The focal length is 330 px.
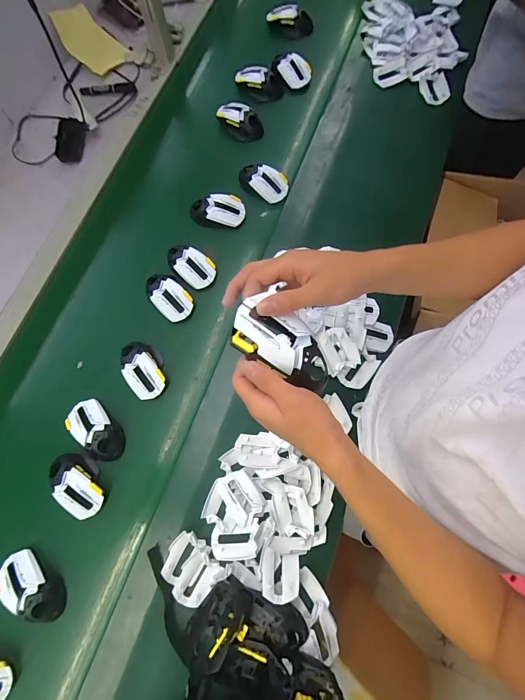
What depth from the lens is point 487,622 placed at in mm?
278

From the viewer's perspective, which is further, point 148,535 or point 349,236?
point 349,236

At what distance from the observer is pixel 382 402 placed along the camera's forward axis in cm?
46.6

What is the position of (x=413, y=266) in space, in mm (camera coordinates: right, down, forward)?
(158, -87, 349)

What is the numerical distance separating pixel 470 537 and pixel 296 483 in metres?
0.275

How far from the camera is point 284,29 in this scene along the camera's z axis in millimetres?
875

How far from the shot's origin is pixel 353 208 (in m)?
0.793

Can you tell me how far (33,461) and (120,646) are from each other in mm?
340

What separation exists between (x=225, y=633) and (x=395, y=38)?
4.151ft

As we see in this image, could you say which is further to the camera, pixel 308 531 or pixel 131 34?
pixel 131 34

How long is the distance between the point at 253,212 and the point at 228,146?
0.190 metres

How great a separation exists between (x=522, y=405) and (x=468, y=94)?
2.489 feet

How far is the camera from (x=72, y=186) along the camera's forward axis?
2.519 feet

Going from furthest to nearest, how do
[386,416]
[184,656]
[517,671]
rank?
1. [184,656]
2. [386,416]
3. [517,671]

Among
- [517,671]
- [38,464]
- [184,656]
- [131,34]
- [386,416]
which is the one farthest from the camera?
[131,34]

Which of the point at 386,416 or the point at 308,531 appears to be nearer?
the point at 386,416

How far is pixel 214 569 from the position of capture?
1.737 feet

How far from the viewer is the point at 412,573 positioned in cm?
29.9

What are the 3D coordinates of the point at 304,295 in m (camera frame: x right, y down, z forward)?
(0.041, -0.053, 0.325)

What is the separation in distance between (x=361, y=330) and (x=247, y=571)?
1.476 feet

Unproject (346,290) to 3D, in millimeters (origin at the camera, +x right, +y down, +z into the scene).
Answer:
(84, -59, 334)

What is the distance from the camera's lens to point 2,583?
51.6 cm

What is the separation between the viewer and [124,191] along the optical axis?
78.1cm
